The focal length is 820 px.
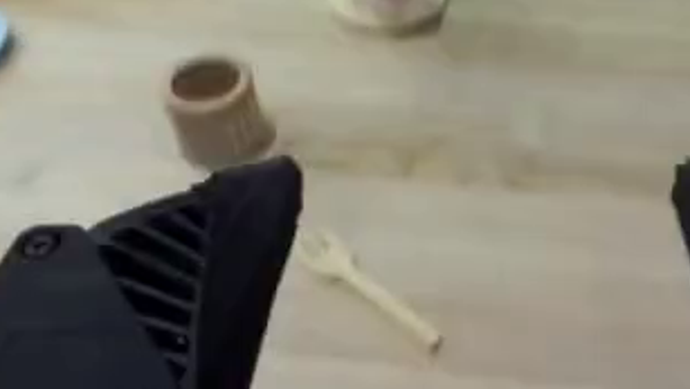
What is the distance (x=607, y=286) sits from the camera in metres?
0.492

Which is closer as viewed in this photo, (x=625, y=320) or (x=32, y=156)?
(x=625, y=320)

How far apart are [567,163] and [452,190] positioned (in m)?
0.084

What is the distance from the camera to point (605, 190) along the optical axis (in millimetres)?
539

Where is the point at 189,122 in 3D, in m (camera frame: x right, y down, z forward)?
(-0.098, -0.047, 0.550)

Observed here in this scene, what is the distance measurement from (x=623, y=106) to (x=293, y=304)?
0.280 meters

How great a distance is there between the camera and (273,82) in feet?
2.095

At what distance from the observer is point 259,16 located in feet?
2.271

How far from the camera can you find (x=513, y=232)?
1.723 ft

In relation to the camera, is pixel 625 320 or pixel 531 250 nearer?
pixel 625 320

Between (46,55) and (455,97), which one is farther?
(46,55)

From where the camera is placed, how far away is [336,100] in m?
0.620

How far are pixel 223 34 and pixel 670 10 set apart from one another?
37.3 centimetres

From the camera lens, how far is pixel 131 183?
58.4 cm

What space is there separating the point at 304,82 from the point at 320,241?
0.155 meters

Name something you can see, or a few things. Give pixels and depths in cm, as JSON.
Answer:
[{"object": "counter", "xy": [565, 131], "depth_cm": 57.8}]

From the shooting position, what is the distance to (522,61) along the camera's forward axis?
2.068 ft

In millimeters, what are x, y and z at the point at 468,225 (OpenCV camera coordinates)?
(80, 21, 531)
